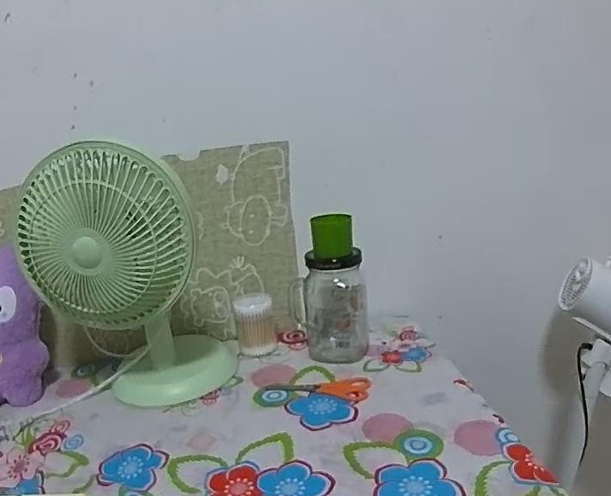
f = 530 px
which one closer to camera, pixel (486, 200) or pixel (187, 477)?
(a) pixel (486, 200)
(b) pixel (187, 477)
(b) pixel (187, 477)
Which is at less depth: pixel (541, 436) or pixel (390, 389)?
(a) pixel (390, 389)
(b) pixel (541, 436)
(a) pixel (390, 389)
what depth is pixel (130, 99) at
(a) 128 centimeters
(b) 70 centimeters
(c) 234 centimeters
(b) 70 centimeters
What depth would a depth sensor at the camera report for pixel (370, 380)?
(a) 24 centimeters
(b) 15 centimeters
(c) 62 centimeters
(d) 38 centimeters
(c) 62 centimeters
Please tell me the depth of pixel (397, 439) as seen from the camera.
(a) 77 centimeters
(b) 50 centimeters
(b) 50 centimeters
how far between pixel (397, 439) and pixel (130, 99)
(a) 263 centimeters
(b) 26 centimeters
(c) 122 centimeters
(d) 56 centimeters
(d) 56 centimeters
